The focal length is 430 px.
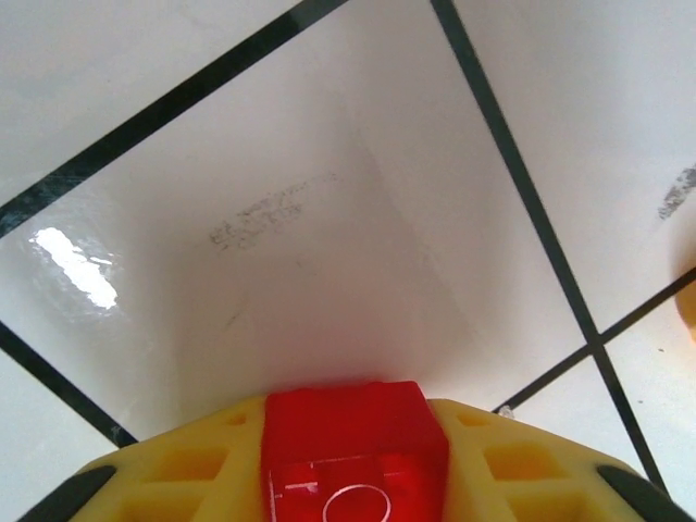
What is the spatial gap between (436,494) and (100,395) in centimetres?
6.8

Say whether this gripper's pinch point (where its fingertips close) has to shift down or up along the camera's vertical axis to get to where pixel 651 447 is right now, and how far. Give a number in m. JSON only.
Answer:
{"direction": "down", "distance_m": 0.021}

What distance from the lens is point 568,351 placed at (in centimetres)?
10.8

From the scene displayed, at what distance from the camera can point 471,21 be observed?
0.08 m

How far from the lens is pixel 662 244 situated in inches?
4.13

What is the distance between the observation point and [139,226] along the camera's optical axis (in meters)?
0.08

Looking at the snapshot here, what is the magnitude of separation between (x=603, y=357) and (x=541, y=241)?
40 millimetres

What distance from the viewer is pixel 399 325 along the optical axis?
0.10m

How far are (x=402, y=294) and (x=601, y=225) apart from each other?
5.0 cm

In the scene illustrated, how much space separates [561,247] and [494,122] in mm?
34

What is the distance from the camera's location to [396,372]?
0.10 m

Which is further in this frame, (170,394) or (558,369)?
(558,369)

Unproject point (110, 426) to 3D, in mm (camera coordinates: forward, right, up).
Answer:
(87, -48, -34)

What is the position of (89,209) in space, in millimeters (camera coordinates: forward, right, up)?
(75, -45, 10)

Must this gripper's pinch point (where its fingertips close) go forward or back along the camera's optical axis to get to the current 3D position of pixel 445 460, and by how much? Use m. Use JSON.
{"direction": "back", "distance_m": 0.019}

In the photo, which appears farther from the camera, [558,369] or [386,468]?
[558,369]

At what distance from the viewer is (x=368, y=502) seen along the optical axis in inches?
3.05

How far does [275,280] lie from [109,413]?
44 mm

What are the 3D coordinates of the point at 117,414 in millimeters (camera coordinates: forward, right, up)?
(87, -47, -31)

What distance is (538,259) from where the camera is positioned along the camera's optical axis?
98mm

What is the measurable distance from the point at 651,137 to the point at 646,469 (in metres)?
0.10

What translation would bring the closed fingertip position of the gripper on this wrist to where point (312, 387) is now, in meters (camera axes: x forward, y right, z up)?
(0.001, -0.009, 0.007)

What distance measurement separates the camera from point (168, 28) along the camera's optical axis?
6.9 cm

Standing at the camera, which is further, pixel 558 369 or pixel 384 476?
pixel 558 369

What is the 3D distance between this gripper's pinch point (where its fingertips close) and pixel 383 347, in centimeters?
1.7
